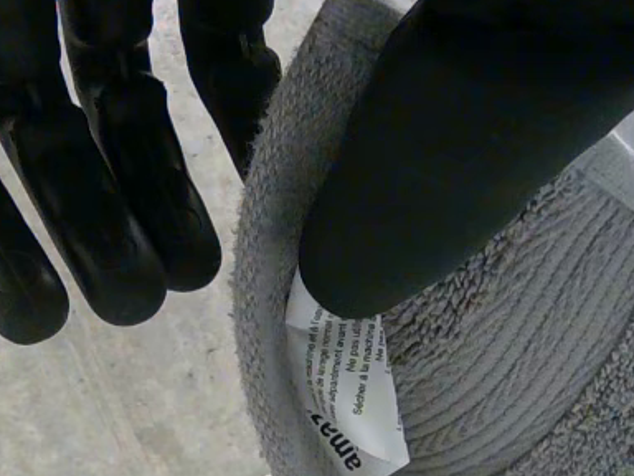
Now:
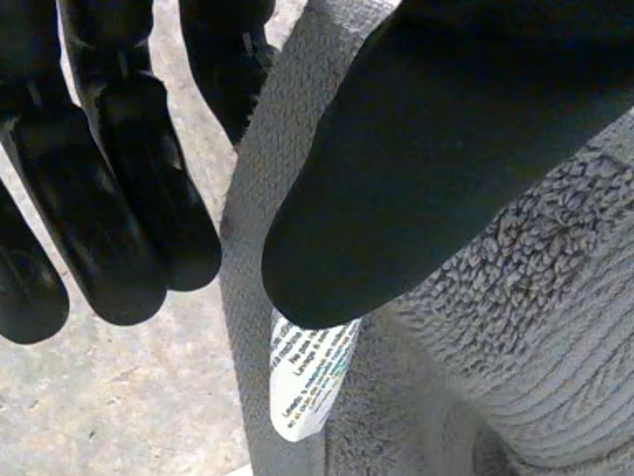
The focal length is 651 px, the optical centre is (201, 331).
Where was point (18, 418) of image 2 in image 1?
out of view
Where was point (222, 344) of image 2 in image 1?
[87, 450]
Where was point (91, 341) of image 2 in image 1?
out of view
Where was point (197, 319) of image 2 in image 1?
[60, 428]
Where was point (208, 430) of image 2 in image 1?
out of view
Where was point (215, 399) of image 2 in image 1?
out of view
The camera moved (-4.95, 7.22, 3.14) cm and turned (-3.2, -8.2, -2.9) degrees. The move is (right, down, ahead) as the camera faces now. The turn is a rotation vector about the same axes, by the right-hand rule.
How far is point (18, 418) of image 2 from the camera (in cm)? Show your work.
Same point in image 1: out of view, so can't triangulate
Depth by eye: about 64.8 cm
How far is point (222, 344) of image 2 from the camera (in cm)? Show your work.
Same point in image 1: (87, 450)
Lens distortion: small
With the camera's turn undone = (87, 450) rotated by (3.2, 8.2, 2.9) degrees = (177, 408)
Parallax in y = 408 - 344 = 64 px
Pixels from centre = 408 - 331 = 77 px
Depth = (focal length * move down - pixels from centre * move ahead) / parallax = (651 * 7.22 - 77 * 3.14) / 64 = (4700.22 - 241.78) / 64 = 4458.44 / 64 = 69.7 cm
